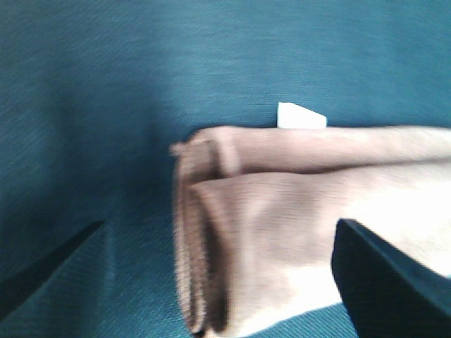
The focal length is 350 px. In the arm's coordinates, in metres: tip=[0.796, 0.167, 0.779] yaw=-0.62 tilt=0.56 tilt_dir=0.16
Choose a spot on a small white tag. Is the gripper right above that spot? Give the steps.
Small white tag: pixel (301, 116)
Spot straight below the gripper: (185, 224)
Gap right in the picture: about 0.068 m
Gap up in the picture: about 0.055 m
Picture right, in the arm's axes = (cos(yaw), sin(yaw)) = (cos(-0.62), sin(-0.62)) = (0.814, -0.581)
Picture up, in the arm's axes = (-sin(yaw), cos(yaw)) = (0.581, 0.814)
Move = gap right * picture right + gap up * picture up = 0.068 * (0.814, -0.581) + 0.055 * (0.581, 0.814) = (0.087, 0.005) m
New position = tip + move = (0.796, 0.167) + (0.087, 0.005) = (0.883, 0.172) m
Distance to move = sqrt(0.087^2 + 0.005^2) = 0.087 m
Lined up (within 0.02 m)? 0.087 >= 0.02, so no
